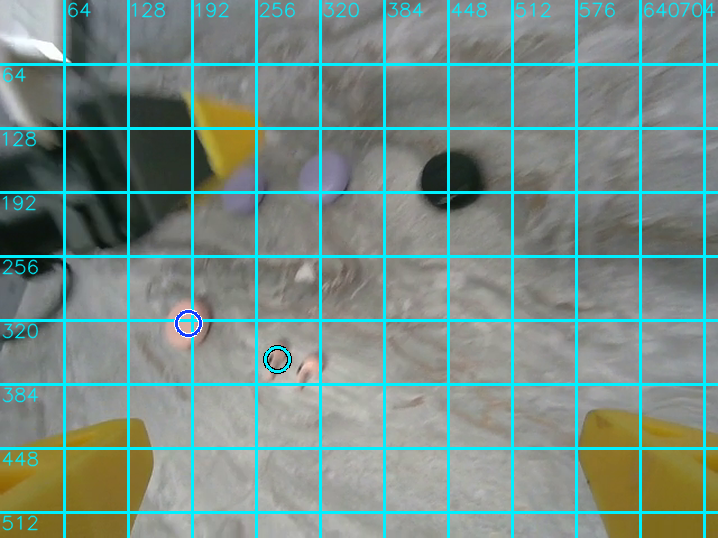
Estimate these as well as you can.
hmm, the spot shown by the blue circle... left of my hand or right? left
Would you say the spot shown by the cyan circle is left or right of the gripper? left
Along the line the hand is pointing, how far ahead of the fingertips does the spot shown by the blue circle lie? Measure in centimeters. 28.7 cm
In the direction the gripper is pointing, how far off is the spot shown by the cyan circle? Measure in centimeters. 22.8 cm
